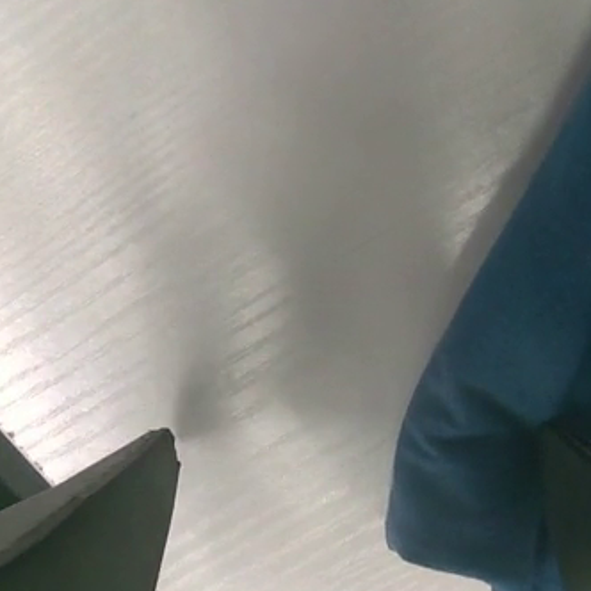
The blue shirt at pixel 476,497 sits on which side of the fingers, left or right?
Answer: right
